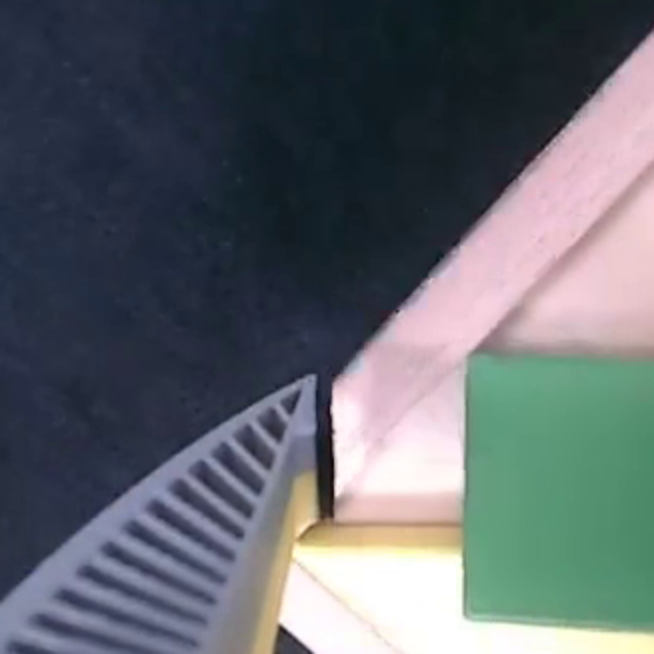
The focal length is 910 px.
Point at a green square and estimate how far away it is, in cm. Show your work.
Location: (597, 487)
Endpoints: (595, 626), (602, 356)
Apparent size = √((602 − 595)² + (626 − 356)²) = 270 px
True size ≈ 3.7 cm
Depth = focal length × true size / apparent size = 910 × 3.7 / 270 = 12.5 cm
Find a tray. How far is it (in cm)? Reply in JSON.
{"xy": [619, 119], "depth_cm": 11.7}
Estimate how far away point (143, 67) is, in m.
0.126
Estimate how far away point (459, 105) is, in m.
0.121
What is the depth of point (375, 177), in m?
0.125
